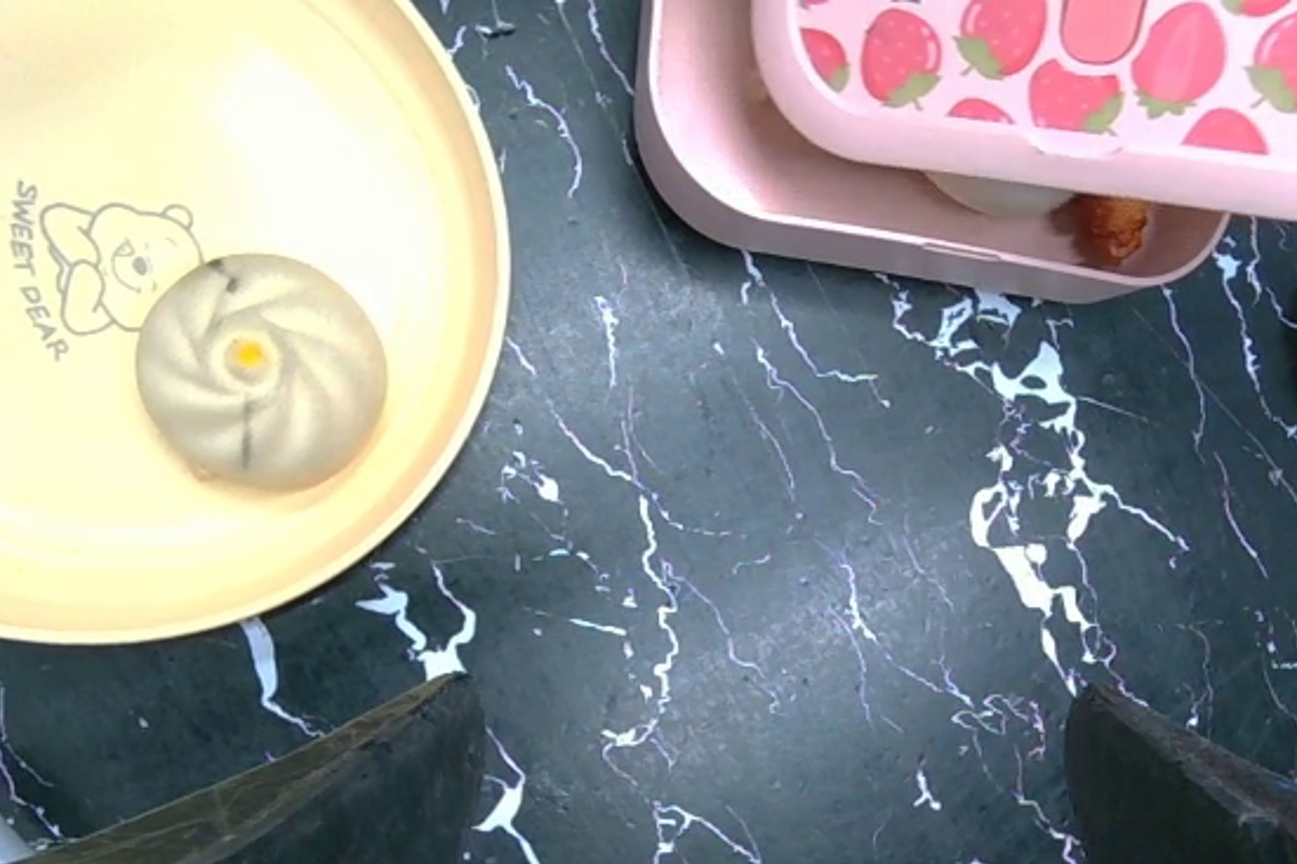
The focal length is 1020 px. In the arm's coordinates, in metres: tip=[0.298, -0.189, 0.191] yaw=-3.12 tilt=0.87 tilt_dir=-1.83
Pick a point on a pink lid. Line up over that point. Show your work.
Pink lid: pixel (1265, 107)
Spot straight below the gripper: (598, 603)
Offset right in the image ≈ 0.146 m
Offset up in the image ≈ 0.127 m
Image right, in the arm's axes = (cos(yaw), sin(yaw)) = (cos(-3.12), sin(-3.12)) = (-1.000, -0.022)
Image up, in the arm's axes = (-sin(yaw), cos(yaw)) = (0.022, -1.000)
Move = offset right * image right + offset up * image up = 0.146 * (-1.000, -0.022) + 0.127 * (0.022, -1.000) = (-0.143, -0.130) m
Goal = tip + move = (0.298, -0.189) + (-0.143, -0.130) = (0.155, -0.319) m
Distance to move = sqrt((-0.143)^2 + (-0.130)^2) = 0.193 m
Lined up to begin with (within 0.02 m)? 0.193 >= 0.02, so no
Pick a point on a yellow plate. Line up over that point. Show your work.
Yellow plate: pixel (67, 147)
Spot straight below the gripper: (598, 603)
Offset right in the image ≈ -0.137 m
Offset up in the image ≈ 0.121 m
Image right, in the arm's axes = (cos(yaw), sin(yaw)) = (cos(-3.12), sin(-3.12)) = (-1.000, -0.022)
Image up, in the arm's axes = (-sin(yaw), cos(yaw)) = (0.022, -1.000)
Move = offset right * image right + offset up * image up = -0.137 * (-1.000, -0.022) + 0.121 * (0.022, -1.000) = (0.140, -0.118) m
Goal = tip + move = (0.298, -0.189) + (0.140, -0.118) = (0.438, -0.307) m
Distance to move = sqrt(0.140^2 + (-0.118)^2) = 0.183 m
Lined up to begin with (within 0.02 m)? 0.183 >= 0.02, so no
